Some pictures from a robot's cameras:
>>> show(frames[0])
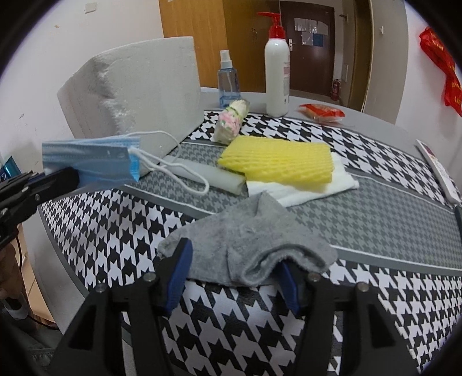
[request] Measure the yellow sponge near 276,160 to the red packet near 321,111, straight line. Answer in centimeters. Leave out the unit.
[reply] 18.8
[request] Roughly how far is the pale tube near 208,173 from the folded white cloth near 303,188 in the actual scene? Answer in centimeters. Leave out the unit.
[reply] 9.6
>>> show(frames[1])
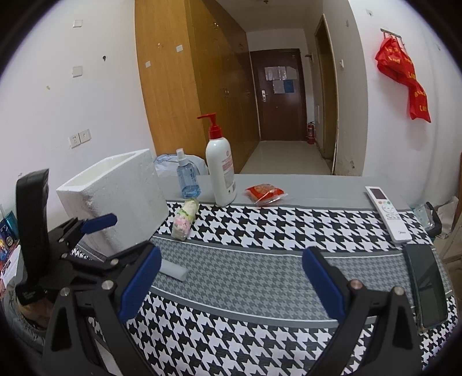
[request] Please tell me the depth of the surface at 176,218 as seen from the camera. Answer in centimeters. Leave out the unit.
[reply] 30.9
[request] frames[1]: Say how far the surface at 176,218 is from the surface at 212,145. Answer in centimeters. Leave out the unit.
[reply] 15.5
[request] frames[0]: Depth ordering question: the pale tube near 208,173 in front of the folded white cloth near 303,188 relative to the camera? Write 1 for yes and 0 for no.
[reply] 0
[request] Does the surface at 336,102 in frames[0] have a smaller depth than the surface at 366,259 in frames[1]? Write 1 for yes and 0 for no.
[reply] 0
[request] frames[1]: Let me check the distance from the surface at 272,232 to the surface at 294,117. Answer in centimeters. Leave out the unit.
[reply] 365.4
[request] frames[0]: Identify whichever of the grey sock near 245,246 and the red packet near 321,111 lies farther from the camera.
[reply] red packet
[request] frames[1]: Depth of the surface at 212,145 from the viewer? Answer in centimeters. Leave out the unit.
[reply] 33.5
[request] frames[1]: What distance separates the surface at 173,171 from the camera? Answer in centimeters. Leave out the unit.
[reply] 130.6
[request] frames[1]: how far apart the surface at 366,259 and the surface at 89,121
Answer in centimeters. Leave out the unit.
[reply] 155.5
